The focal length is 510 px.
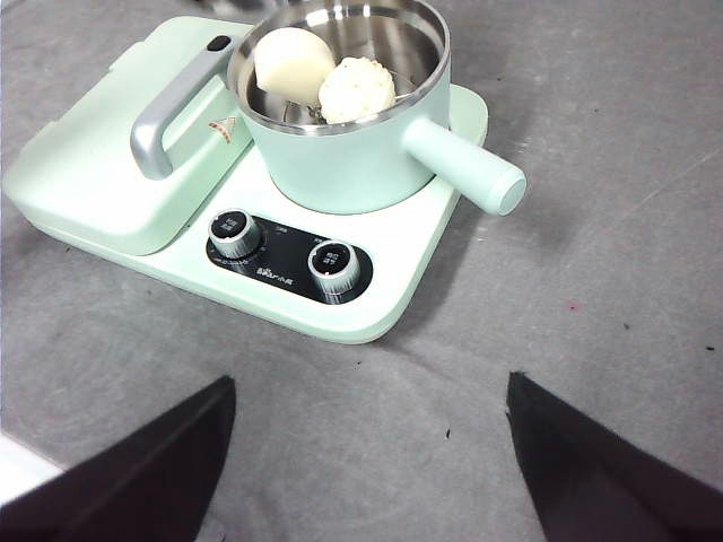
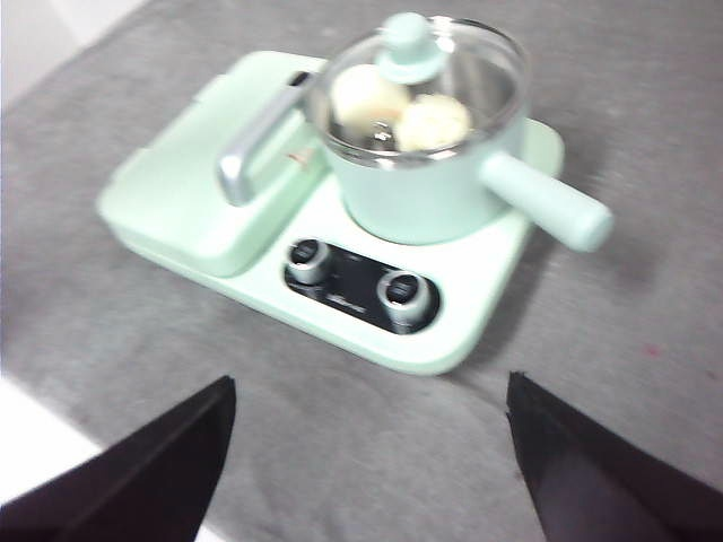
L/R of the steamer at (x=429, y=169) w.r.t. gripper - Right.
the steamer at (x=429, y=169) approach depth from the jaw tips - 22 centimetres.
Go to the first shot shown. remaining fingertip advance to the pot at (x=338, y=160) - 23 centimetres.
